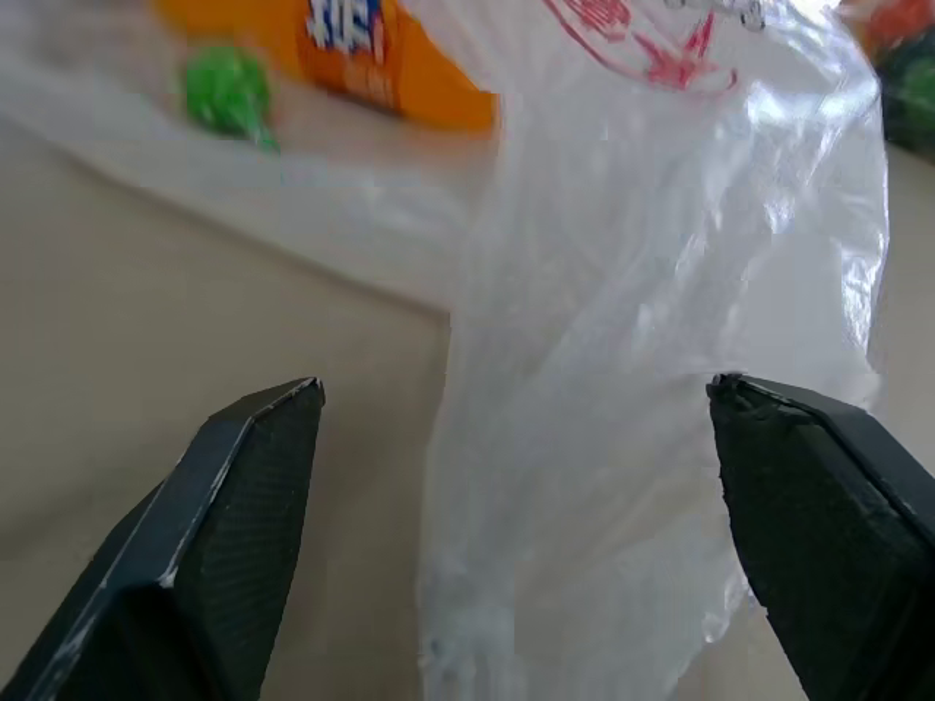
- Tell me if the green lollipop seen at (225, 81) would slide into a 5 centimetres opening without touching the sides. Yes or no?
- yes
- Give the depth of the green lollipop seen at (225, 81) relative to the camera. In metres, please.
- 0.177 metres from the camera.
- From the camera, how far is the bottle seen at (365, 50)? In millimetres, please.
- Somewhere near 184 millimetres.
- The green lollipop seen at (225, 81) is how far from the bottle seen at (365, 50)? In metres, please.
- My estimate is 0.045 metres.
